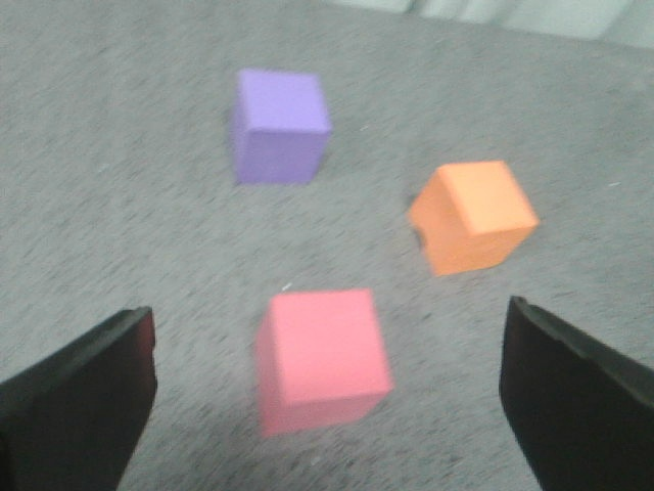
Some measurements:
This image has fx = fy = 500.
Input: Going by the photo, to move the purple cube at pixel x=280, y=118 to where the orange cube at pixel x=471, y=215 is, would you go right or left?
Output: right
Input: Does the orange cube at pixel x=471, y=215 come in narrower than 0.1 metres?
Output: yep
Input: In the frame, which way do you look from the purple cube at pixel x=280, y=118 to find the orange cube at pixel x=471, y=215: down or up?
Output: down
